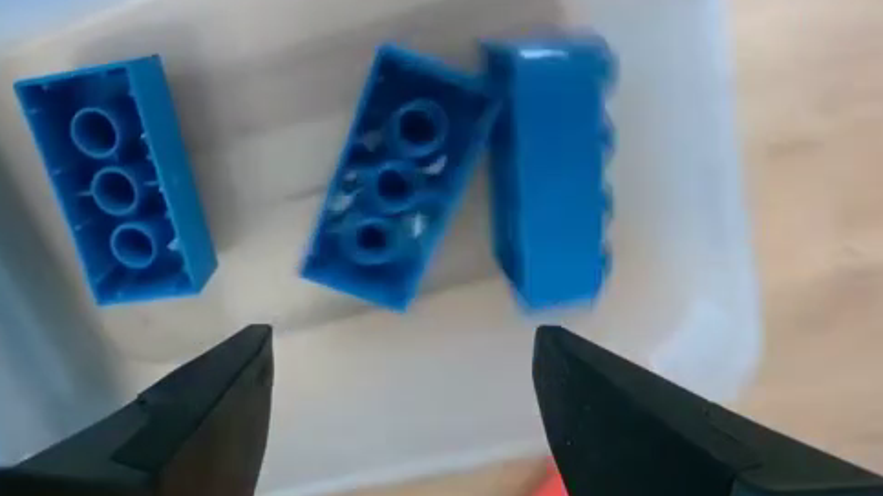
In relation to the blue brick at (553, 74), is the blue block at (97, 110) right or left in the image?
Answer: left
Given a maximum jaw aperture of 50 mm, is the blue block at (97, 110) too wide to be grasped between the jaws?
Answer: No
